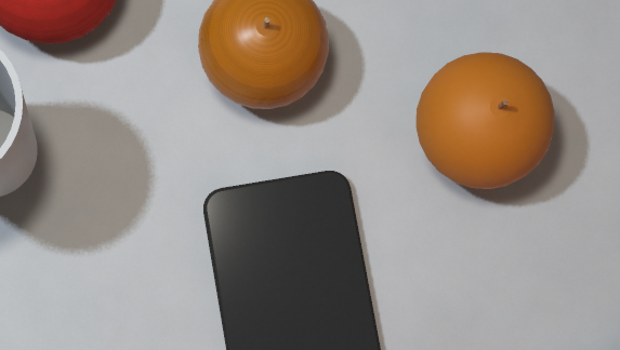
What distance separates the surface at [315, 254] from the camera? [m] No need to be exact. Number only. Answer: 0.57
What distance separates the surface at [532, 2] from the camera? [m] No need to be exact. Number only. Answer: 0.61
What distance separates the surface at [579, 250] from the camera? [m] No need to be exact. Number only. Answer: 0.59
